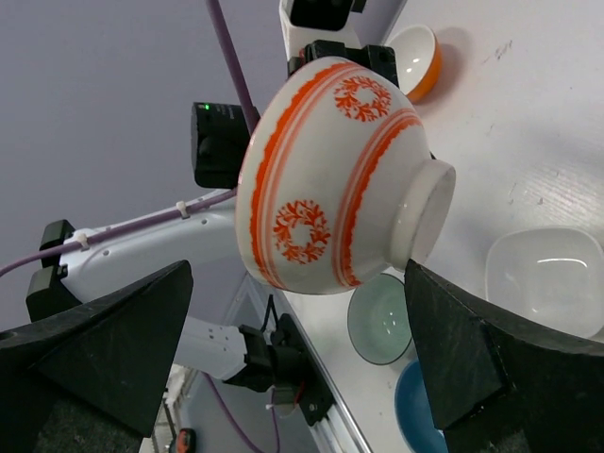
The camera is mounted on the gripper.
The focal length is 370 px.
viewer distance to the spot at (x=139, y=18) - 22 inches
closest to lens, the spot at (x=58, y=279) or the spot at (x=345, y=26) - the spot at (x=345, y=26)
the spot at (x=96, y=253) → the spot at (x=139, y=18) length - 16 inches
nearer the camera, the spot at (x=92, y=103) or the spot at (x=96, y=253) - the spot at (x=96, y=253)
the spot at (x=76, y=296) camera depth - 13 inches
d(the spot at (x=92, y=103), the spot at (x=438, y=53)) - 21 inches
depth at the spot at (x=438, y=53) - 20 inches
